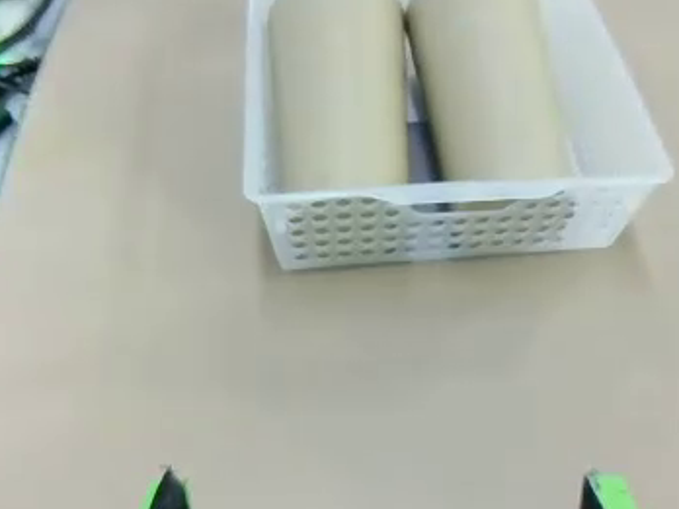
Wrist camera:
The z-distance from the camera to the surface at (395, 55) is 38.2 cm.
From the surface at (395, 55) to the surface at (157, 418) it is 23.1 cm.
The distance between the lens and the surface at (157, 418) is 33.9 cm.
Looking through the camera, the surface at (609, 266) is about 38.5 cm away.
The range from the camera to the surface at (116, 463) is 32.5 cm.
